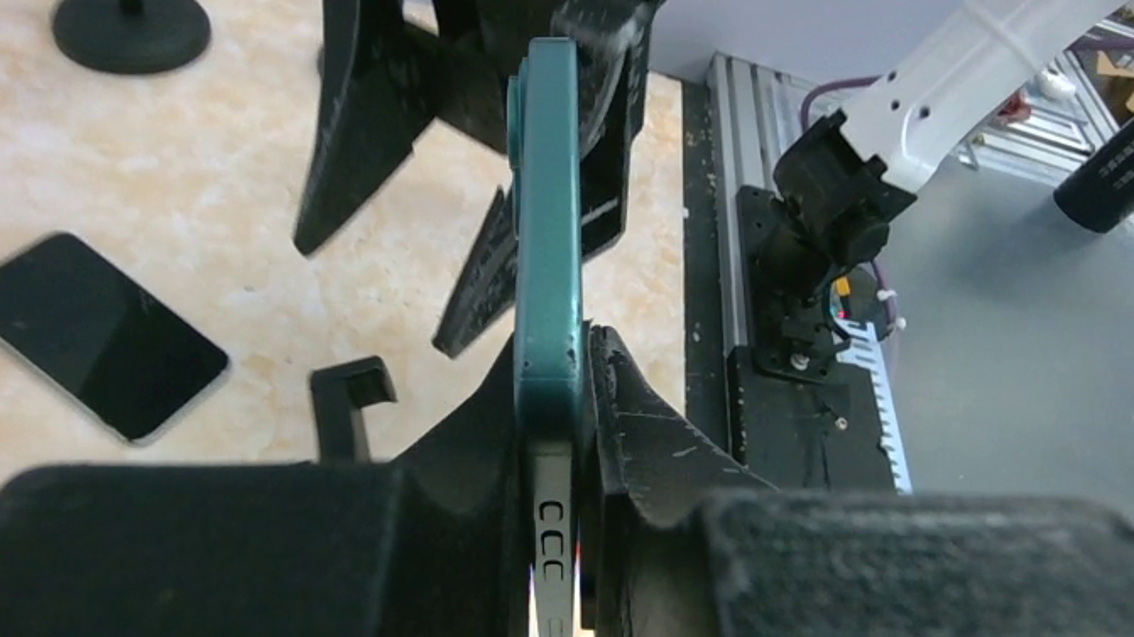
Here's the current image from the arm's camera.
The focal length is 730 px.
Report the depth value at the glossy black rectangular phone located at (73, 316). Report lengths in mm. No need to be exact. ~421 millimetres
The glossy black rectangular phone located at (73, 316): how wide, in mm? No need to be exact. ~70 millimetres
